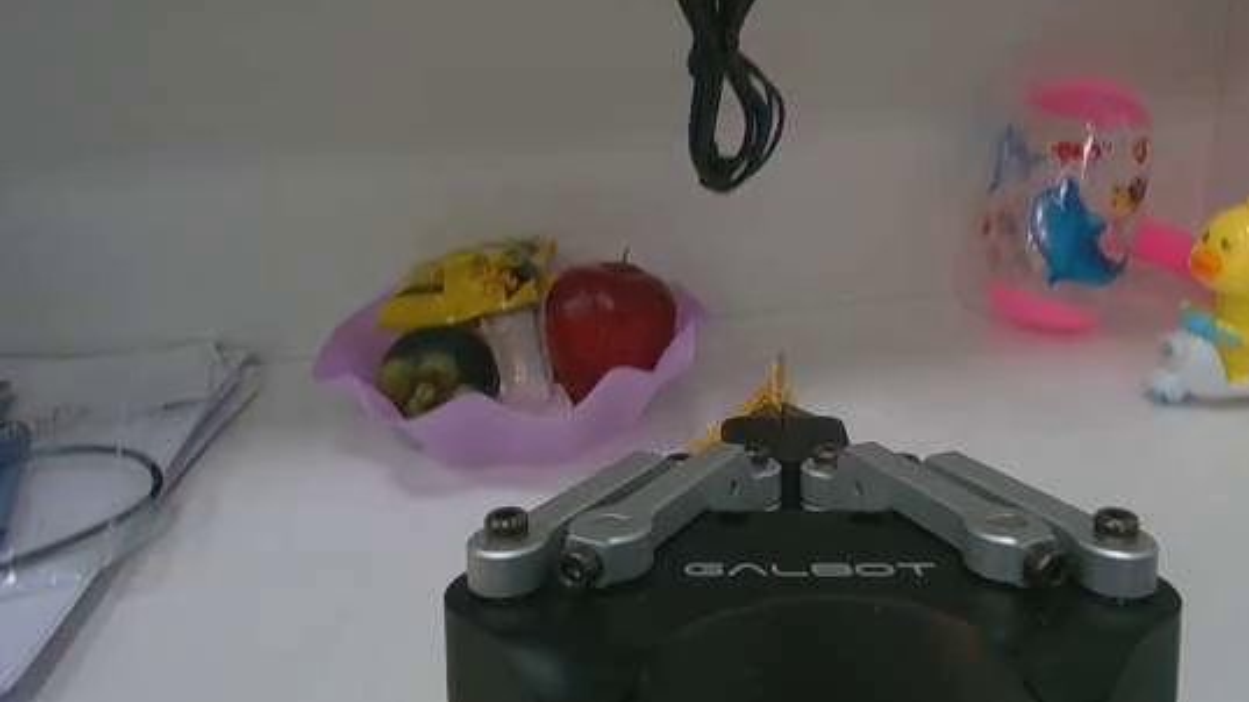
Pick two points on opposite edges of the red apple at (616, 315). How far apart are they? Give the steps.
Actual span ≈ 7.4 cm
Edge pixels: (549, 346), (667, 292)
Span in pixels = √((667 − 549)² + (346 − 292)²) = 130 px
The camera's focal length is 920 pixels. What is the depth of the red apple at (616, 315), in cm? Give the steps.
Distance from the camera = focal length × actual span / span in pixels = 920 × 7.4 / 130 = 52.4 cm
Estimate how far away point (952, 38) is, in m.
0.653
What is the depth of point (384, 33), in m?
0.574
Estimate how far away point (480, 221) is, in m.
0.620
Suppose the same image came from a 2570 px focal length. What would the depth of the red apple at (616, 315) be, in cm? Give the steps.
Distance from the camera = focal length × actual span / span in pixels = 2570 × 7.4 / 130 = 146.3 cm
